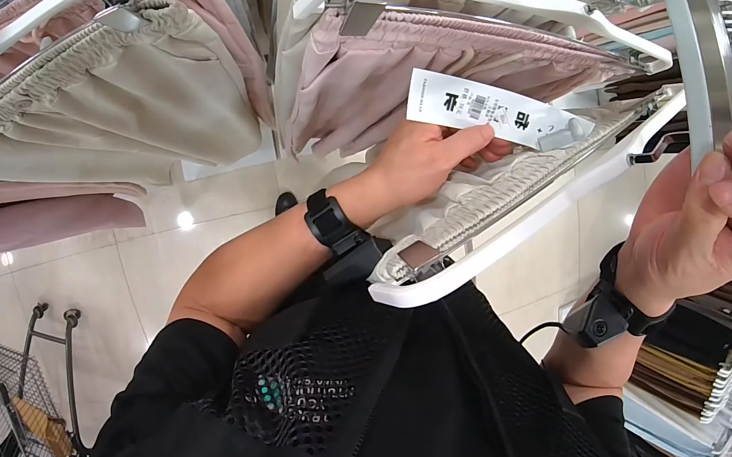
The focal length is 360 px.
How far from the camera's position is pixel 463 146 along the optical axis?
0.293 meters

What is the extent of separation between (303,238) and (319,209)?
1.21 inches

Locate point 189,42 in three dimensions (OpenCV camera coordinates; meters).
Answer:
(-0.150, -0.156, 0.243)

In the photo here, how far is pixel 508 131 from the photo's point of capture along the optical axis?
1.002 feet

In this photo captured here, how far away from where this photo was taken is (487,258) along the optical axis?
0.189m

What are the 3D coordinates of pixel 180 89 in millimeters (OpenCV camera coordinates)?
(-210, -156, 339)

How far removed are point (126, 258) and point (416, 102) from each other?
157.8 centimetres

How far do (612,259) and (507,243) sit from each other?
0.122 m

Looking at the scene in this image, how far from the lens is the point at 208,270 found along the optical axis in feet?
1.126

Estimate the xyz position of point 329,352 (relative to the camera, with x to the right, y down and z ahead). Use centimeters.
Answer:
(-2.5, 8.6, 23.4)

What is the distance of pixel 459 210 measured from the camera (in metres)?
0.277

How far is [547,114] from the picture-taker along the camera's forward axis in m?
0.287

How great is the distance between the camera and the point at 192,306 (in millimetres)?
325

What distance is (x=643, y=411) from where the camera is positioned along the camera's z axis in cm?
116.9

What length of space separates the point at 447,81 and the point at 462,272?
18.1 centimetres

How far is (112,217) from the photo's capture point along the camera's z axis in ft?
2.617
